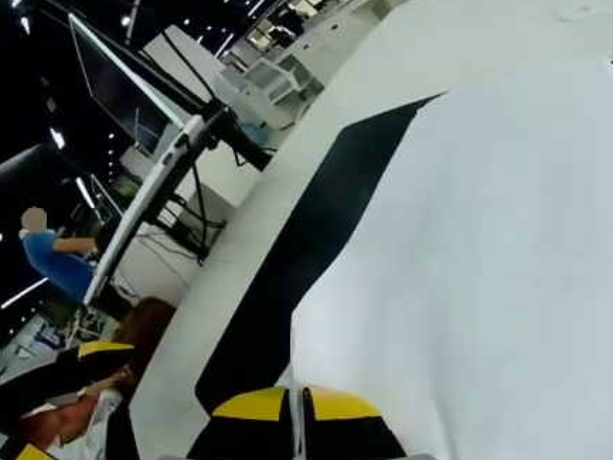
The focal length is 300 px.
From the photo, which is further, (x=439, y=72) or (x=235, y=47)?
(x=235, y=47)

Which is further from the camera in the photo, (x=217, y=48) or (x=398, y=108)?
(x=217, y=48)

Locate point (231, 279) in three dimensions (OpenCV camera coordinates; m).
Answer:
(-0.077, 0.050, 0.298)

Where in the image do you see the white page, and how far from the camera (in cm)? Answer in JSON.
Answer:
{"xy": [493, 268], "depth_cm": 11.0}

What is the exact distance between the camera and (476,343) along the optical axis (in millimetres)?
95

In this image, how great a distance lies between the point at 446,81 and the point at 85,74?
54.3cm

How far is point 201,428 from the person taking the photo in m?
0.180

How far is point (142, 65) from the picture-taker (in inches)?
15.81

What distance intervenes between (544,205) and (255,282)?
0.224 m

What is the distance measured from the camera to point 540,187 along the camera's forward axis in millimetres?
111

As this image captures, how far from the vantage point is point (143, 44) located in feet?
11.839

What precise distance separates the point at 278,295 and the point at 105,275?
0.223 meters

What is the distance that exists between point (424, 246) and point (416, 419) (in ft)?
0.284

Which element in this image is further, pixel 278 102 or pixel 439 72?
pixel 278 102

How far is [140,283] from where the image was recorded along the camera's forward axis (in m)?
1.533

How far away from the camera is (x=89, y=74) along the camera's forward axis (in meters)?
0.353

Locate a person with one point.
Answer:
[46,246]

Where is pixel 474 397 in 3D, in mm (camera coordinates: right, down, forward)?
(61, 57, 81)

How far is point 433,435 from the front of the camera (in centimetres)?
8.2
